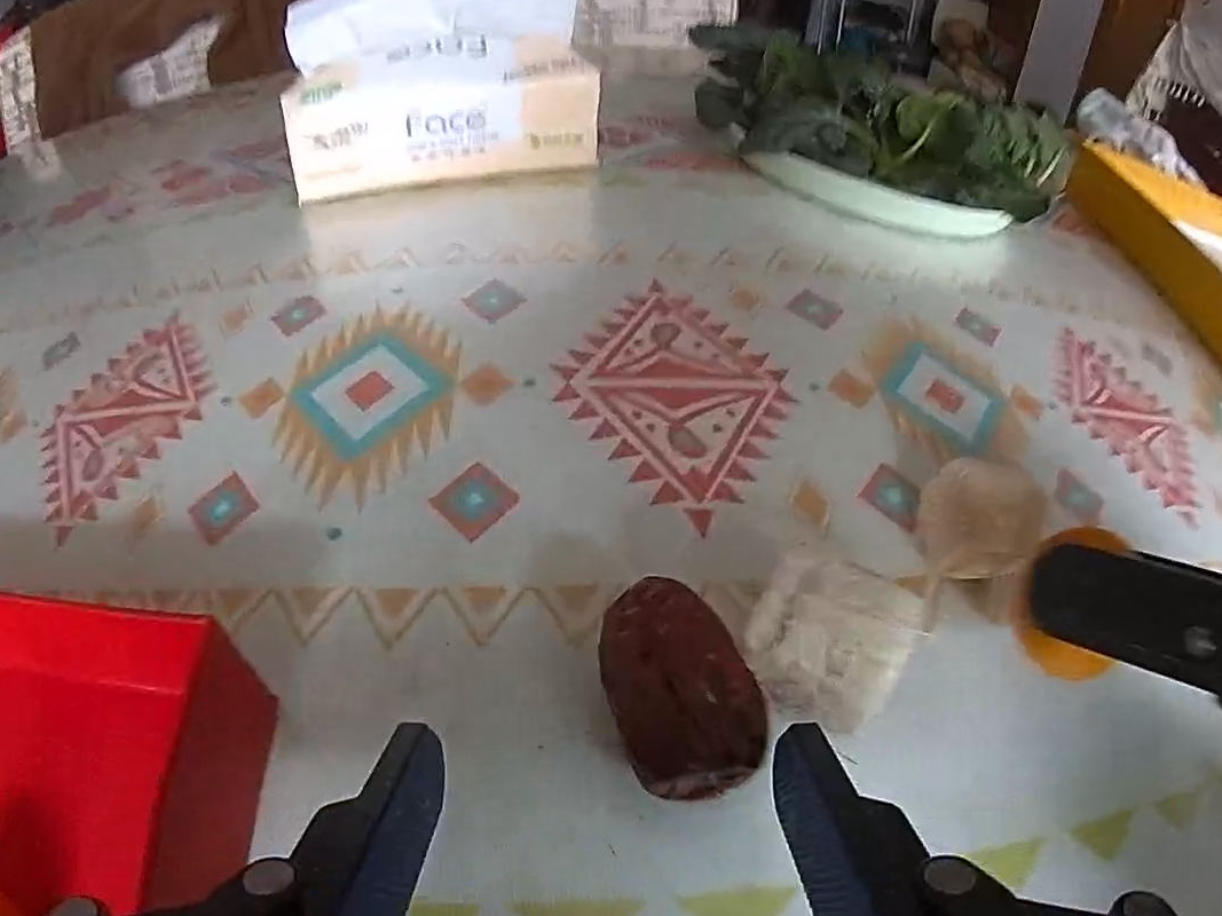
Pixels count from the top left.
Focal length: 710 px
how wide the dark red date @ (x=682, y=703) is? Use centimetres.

2.6 cm

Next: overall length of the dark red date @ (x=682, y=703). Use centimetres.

4.3 cm

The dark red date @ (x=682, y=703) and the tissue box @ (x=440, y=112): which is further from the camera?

The tissue box

